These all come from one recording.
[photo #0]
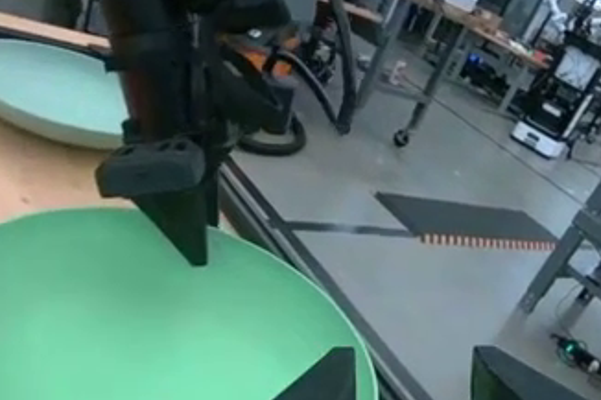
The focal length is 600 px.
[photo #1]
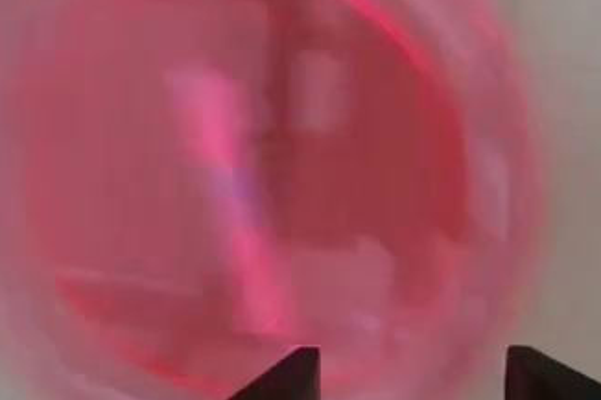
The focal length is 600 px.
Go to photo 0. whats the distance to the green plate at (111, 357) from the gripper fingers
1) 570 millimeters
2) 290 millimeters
2
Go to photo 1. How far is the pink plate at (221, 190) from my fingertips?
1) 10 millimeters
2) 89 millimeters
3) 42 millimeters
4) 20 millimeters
2
